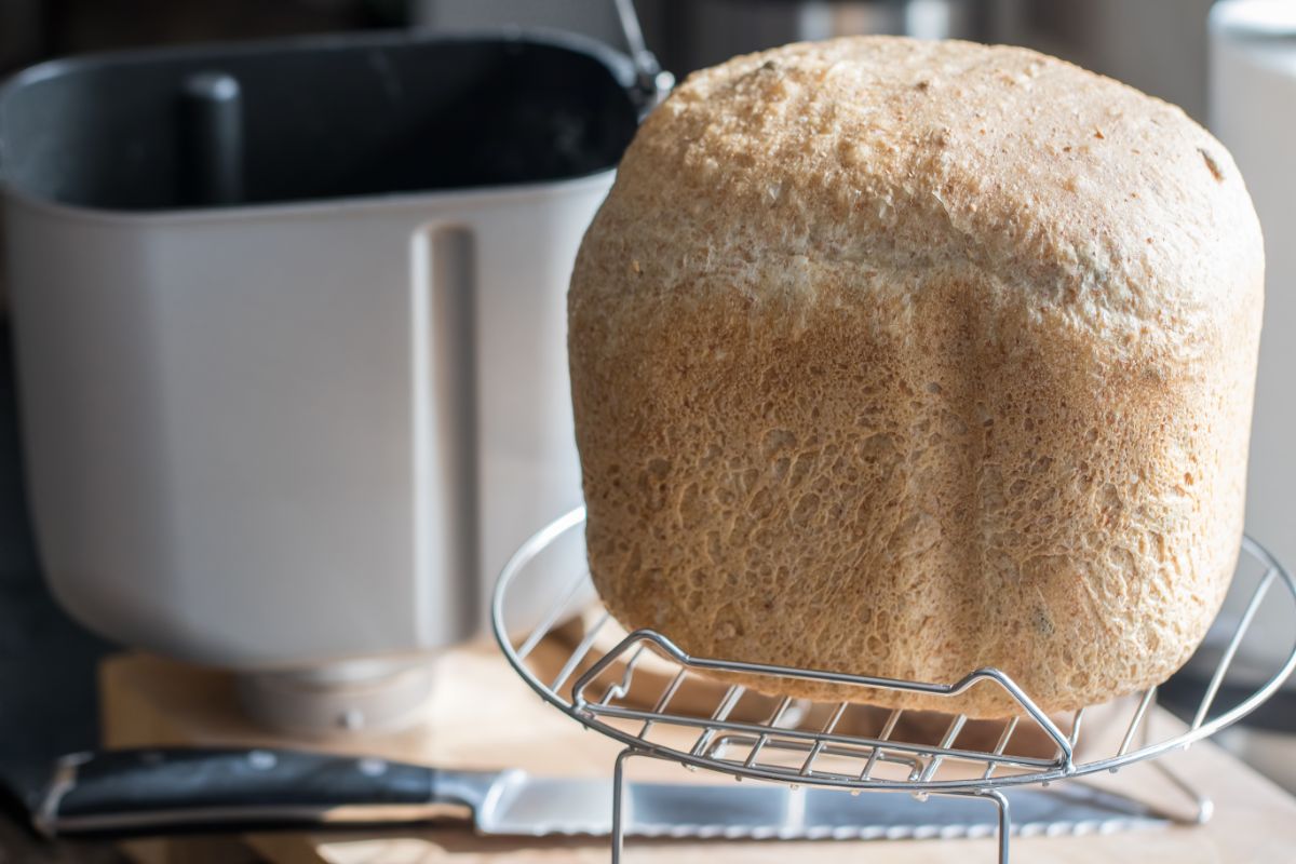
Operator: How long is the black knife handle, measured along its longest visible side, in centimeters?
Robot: 11.8 centimetres or so.
